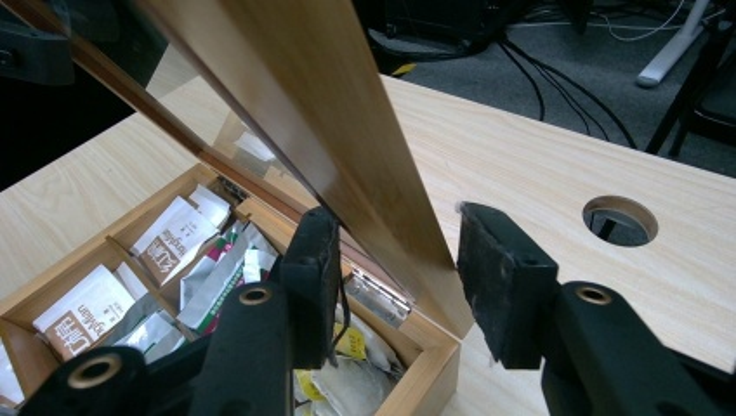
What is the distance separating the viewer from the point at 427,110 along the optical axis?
0.410 m

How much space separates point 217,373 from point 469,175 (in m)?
0.311

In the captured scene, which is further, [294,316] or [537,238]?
[537,238]

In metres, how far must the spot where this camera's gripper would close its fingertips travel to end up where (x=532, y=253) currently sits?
0.045

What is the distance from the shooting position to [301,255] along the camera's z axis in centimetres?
7.4

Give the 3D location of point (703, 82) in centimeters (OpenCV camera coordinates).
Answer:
(62.6, -23.3, 69.7)

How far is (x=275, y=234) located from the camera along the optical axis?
0.227 m

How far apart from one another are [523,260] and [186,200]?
261mm

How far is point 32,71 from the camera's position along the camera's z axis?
0.174 m

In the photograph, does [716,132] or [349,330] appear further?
[716,132]

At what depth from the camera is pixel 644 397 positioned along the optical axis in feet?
0.150

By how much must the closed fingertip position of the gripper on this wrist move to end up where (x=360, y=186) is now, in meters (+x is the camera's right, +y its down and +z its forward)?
(-0.010, -0.010, -0.046)

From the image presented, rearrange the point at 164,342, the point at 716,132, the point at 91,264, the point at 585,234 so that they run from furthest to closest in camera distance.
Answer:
the point at 716,132 > the point at 585,234 > the point at 91,264 > the point at 164,342

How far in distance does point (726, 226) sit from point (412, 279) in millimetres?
298

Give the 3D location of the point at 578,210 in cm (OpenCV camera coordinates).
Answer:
(16.7, 0.2, 29.6)

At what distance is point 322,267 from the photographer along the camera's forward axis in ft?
0.239

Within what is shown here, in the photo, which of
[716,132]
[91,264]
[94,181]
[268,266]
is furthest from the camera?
[716,132]

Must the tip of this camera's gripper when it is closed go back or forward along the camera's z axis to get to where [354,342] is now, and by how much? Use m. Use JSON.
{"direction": "forward", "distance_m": 0.086}

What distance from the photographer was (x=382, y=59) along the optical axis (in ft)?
5.576

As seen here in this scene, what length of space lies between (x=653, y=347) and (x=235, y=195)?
0.246 metres

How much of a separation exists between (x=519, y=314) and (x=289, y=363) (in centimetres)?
4.5

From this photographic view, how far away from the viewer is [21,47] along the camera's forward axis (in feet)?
0.552

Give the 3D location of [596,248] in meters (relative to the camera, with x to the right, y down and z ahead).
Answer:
(0.166, 0.030, 0.272)

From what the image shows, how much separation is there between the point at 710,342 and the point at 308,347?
26.5 cm

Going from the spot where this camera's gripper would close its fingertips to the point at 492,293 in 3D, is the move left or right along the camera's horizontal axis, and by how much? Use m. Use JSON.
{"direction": "right", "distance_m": 0.018}

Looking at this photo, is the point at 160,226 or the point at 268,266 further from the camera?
the point at 160,226

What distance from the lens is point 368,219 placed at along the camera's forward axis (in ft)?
0.254
